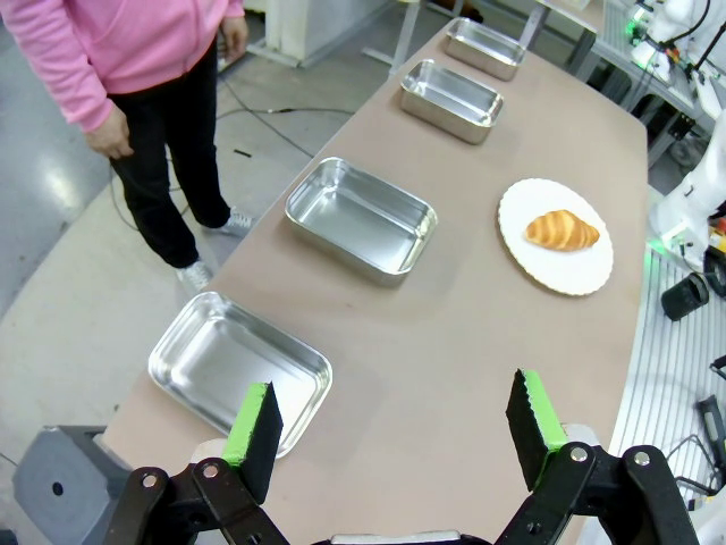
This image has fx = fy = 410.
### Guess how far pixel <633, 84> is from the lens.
I'd estimate 145.5 centimeters.

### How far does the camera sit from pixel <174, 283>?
148.8 centimeters or so.

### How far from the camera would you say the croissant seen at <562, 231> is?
The croissant seen at <562, 231> sits about 59.1 centimeters away.

